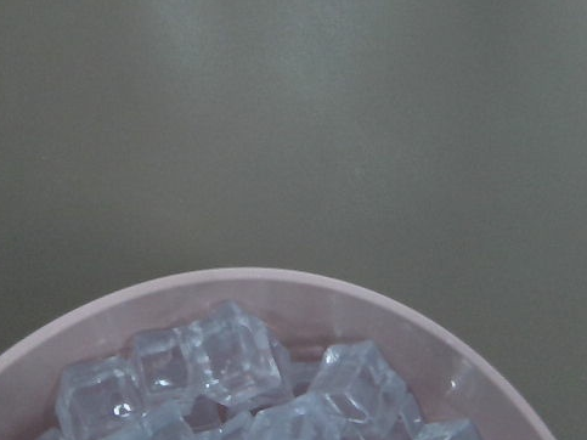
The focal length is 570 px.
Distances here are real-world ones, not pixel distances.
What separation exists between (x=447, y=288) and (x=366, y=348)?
0.114 metres

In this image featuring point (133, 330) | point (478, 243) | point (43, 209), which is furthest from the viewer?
point (478, 243)

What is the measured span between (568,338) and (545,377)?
1.00 inches

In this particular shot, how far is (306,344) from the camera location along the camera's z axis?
0.191 metres

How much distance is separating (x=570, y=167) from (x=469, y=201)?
7.0 centimetres

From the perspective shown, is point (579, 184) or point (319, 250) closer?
point (319, 250)

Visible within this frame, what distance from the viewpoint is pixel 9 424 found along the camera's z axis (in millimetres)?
162

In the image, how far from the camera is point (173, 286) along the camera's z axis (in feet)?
0.549

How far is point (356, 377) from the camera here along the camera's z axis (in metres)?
0.183

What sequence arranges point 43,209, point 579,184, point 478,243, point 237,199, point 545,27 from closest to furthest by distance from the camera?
point 43,209, point 237,199, point 478,243, point 579,184, point 545,27

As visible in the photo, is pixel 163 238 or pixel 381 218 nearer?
pixel 163 238

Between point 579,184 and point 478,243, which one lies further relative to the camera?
point 579,184

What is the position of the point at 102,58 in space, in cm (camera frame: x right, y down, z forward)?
(-9.7, -8.2, 28.3)

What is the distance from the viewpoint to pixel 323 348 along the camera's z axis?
0.627 ft

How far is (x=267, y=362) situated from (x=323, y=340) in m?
0.022

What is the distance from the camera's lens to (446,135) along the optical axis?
1.040 feet

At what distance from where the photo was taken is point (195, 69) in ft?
0.964

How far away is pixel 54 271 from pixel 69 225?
2.2cm

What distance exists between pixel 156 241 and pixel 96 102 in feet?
0.253

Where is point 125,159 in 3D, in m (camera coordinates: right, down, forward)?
(-0.081, -0.029, 0.269)

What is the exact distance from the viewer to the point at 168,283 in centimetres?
16.6

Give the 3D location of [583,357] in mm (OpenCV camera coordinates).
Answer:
(146, 69, 292)

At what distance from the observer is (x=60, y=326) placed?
0.166 metres
